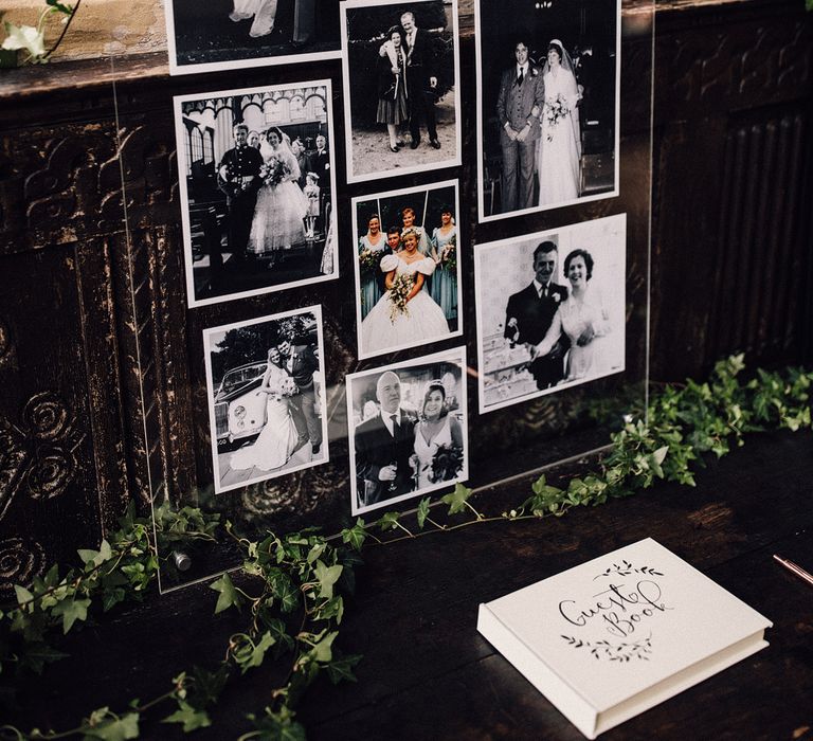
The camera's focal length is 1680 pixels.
Check whether the black and white photograph located at column 255, row 191 measures more than 0.3m from side to side.
Nope
